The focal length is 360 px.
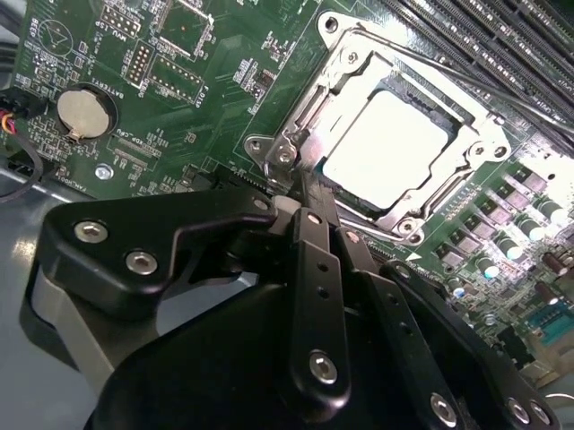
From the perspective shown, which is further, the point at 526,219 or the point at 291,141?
the point at 526,219

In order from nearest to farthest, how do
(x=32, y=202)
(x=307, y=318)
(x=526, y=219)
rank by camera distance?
(x=307, y=318)
(x=32, y=202)
(x=526, y=219)

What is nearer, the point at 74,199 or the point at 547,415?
the point at 547,415

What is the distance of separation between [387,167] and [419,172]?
16mm

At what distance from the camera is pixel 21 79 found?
14.1 cm

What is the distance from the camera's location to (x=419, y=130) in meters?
0.147

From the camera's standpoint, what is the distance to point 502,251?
18.4cm

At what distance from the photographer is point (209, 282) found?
4.21 inches

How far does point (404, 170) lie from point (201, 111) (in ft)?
0.302

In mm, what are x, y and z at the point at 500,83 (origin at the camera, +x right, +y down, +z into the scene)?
(87, -53, 143)

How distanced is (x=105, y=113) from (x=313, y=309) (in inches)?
4.72

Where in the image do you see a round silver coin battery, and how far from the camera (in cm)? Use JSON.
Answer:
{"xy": [82, 111], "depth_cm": 14.2}

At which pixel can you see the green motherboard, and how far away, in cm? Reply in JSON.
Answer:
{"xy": [194, 98], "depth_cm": 14.6}

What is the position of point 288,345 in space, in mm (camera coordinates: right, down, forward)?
(0, 24, 65)

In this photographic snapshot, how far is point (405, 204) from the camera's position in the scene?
0.167 metres

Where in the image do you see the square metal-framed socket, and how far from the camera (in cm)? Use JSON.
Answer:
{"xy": [354, 67], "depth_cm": 13.6}

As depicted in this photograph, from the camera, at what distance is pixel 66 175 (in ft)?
0.536

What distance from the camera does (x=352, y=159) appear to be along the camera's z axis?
0.502 feet

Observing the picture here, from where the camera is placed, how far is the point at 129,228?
0.077 m

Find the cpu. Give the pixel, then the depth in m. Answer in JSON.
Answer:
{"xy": [387, 144], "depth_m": 0.149}

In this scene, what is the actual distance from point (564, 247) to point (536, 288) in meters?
0.029
